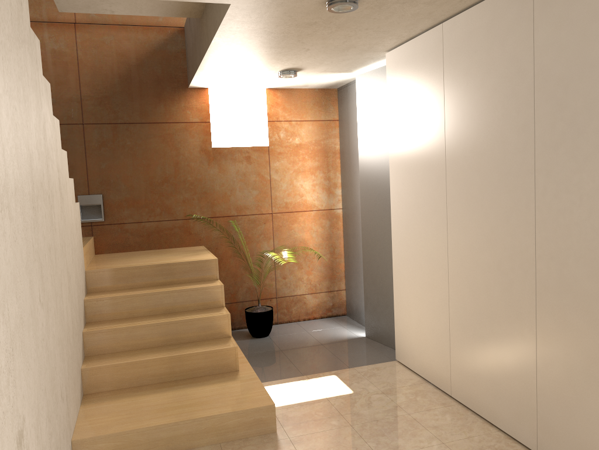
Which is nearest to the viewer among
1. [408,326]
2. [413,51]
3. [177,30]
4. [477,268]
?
[477,268]

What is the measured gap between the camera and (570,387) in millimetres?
2523

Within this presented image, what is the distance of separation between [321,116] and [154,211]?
2033 mm

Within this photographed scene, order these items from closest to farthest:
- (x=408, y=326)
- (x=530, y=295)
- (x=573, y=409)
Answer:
(x=573, y=409), (x=530, y=295), (x=408, y=326)

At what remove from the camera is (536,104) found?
2.60 metres

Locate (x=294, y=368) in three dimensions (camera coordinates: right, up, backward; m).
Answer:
(-0.04, -1.19, -4.31)

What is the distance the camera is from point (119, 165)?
5.06 meters

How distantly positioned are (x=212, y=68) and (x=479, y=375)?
10.3 feet

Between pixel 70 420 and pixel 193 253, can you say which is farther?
pixel 193 253

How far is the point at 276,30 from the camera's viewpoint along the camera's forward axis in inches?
133

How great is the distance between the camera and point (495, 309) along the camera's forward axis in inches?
119

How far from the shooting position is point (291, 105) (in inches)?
218

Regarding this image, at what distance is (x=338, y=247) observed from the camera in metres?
5.81

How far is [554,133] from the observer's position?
8.22 feet

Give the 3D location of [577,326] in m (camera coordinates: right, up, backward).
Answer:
(1.31, -0.48, -2.45)

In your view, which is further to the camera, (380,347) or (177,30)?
(177,30)

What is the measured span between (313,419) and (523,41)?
2514 millimetres

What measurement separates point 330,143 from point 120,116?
2.19 meters

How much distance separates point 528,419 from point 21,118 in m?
2.92

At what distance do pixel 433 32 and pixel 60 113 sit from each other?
346cm

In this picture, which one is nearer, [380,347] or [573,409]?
[573,409]

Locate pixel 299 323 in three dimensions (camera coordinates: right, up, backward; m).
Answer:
(0.00, -1.07, -5.67)

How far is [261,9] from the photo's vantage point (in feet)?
9.64
